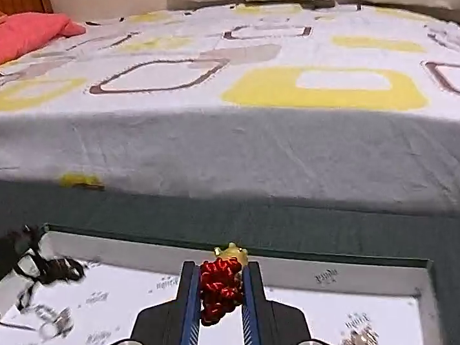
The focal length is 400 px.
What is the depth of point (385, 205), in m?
0.415
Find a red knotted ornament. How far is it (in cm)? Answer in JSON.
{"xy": [220, 293], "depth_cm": 12.1}
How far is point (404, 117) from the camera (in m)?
0.395
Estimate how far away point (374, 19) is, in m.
1.209
